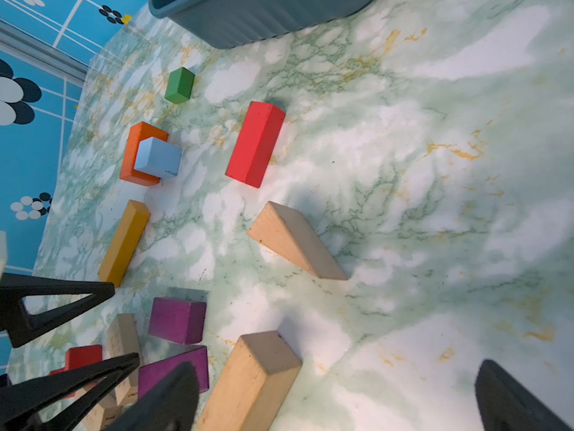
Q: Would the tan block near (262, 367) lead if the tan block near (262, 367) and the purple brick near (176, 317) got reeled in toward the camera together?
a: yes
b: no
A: a
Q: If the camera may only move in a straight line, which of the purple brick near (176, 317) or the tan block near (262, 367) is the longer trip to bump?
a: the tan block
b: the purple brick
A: b
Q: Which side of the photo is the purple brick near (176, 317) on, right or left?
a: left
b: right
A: a
